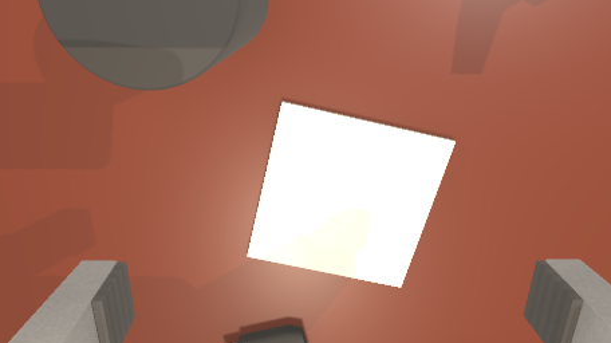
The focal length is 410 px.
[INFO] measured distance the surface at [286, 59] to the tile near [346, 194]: 6 cm.
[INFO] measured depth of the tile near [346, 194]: 18 cm.
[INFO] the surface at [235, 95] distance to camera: 17 cm.
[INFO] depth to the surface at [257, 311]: 20 cm.
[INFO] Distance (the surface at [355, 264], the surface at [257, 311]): 5 cm.
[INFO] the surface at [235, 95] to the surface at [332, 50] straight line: 4 cm.
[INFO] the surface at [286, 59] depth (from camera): 16 cm.
